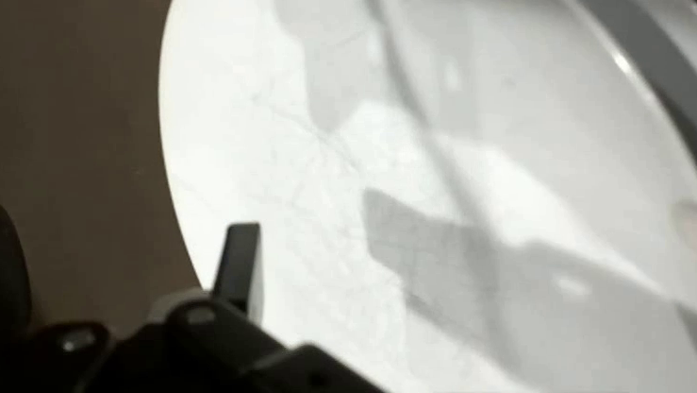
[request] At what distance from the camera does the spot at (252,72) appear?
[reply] About 21.7 cm
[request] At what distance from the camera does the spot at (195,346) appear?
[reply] About 10.7 cm
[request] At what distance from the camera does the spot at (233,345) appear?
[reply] About 10.6 cm
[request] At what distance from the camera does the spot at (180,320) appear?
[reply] About 11.2 cm
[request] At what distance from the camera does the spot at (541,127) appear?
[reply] About 15.5 cm
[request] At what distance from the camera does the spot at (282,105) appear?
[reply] About 21.5 cm
